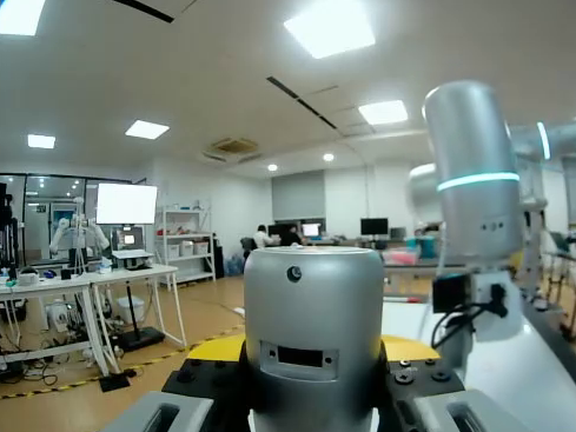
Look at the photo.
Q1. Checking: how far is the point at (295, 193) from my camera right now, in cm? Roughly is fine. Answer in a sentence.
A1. In this image, the depth of the point at (295, 193) is roughly 587 cm.

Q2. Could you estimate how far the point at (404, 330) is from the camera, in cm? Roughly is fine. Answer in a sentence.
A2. The camera sees the point at (404, 330) at a depth of 51 cm.

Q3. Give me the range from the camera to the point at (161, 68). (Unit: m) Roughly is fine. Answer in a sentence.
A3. From the lens, the point at (161, 68) is about 1.99 m away.

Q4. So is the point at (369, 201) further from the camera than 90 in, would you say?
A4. Yes.

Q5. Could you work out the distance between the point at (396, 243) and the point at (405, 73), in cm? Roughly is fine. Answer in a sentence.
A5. The straight-line distance between the point at (396, 243) and the point at (405, 73) is 331 cm.

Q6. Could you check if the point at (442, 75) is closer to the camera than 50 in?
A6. No.

